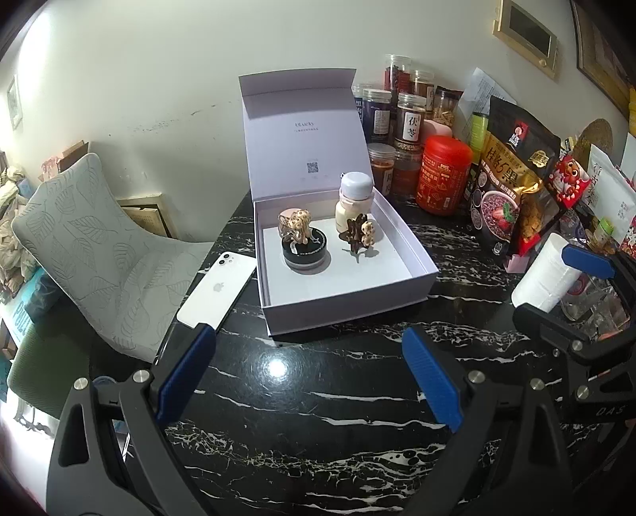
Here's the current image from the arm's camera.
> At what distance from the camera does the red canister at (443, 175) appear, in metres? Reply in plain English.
From the viewpoint of this photo, the red canister at (443, 175) is 0.399 m away.
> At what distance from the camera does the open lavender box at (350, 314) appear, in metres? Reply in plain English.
From the viewpoint of this photo, the open lavender box at (350, 314) is 0.296 m away.
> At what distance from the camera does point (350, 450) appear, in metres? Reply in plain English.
From the viewpoint of this photo, point (350, 450) is 0.187 m away.
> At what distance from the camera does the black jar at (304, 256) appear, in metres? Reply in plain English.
From the viewpoint of this photo, the black jar at (304, 256) is 0.346 m away.
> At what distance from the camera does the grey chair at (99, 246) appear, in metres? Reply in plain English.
From the viewpoint of this photo, the grey chair at (99, 246) is 0.582 m away.
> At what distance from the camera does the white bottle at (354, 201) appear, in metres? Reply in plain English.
From the viewpoint of this photo, the white bottle at (354, 201) is 0.371 m away.
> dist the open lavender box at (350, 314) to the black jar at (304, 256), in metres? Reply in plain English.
A string stretched from the open lavender box at (350, 314) to the black jar at (304, 256) would measure 0.105 m.
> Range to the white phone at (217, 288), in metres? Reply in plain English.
In this image, the depth of the white phone at (217, 288) is roughly 0.339 m.
